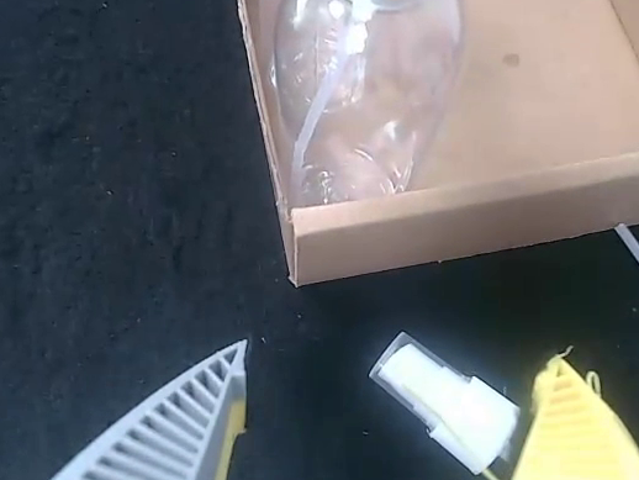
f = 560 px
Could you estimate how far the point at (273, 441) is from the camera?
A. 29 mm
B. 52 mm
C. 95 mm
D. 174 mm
D
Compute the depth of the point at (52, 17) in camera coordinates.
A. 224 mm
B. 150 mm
A
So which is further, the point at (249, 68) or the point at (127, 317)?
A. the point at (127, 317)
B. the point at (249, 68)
B
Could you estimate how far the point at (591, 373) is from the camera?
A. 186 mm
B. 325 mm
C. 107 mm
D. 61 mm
A
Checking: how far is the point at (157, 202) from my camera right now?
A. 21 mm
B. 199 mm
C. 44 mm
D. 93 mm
B
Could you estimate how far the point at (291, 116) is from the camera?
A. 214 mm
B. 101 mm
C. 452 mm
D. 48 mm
A
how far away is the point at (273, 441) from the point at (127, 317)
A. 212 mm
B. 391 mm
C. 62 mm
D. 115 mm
C
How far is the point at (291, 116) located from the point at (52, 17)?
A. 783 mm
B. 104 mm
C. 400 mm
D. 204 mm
B
